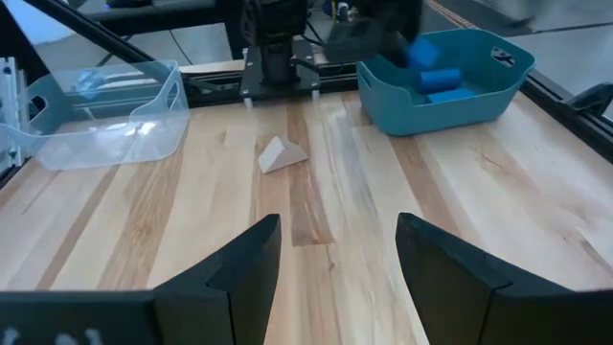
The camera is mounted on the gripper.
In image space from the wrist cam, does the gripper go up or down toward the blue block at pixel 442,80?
up
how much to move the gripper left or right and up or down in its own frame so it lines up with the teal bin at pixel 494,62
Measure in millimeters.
right 249 and up 48
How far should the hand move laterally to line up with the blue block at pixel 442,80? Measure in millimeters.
right 189
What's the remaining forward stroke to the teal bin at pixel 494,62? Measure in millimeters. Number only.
368
